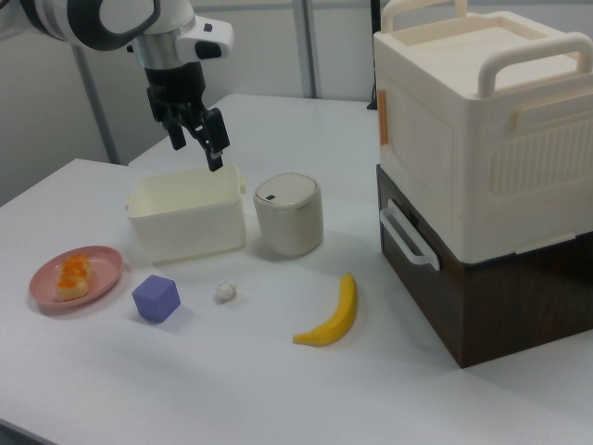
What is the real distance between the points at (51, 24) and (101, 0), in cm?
7.6
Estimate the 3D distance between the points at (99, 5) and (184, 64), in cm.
17.6
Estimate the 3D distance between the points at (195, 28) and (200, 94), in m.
0.091
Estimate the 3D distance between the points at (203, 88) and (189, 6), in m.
0.111
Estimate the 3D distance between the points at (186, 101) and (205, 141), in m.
0.064
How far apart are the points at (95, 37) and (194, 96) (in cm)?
17.5
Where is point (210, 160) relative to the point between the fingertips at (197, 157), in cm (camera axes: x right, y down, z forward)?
2.7, 1.1, -4.6
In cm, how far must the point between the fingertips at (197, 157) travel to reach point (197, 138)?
7.2
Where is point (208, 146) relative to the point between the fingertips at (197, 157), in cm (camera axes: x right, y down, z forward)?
2.6, -0.8, -6.8
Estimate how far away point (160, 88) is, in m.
0.751
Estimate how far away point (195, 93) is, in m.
0.766
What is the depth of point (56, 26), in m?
0.621
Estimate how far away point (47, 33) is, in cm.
66.0
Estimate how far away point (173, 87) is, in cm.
74.8
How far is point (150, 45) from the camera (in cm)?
70.2
